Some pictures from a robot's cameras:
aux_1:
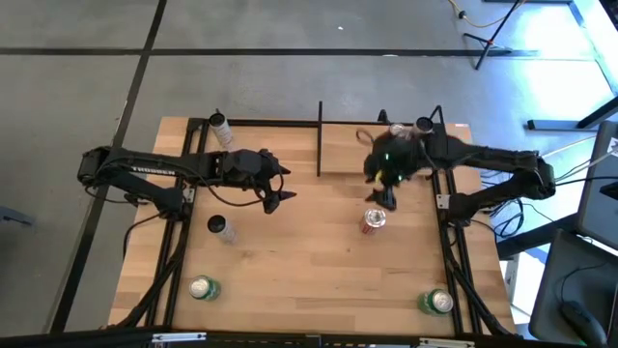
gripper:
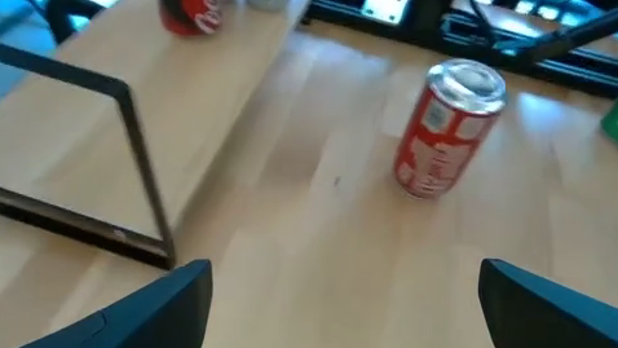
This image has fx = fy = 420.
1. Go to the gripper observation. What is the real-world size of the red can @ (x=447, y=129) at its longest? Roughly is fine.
13 cm
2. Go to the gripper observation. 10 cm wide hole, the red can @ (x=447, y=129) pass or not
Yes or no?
Yes
